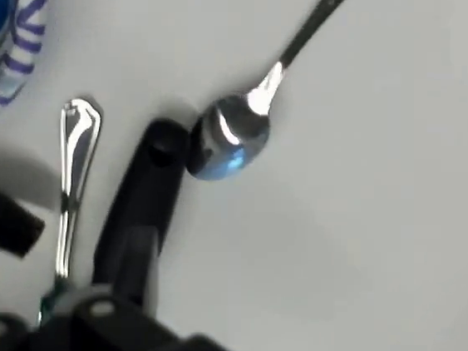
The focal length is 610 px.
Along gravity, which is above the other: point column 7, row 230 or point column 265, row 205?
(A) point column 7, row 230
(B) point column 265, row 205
(A)

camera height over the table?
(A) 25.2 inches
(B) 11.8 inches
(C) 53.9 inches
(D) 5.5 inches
(B)

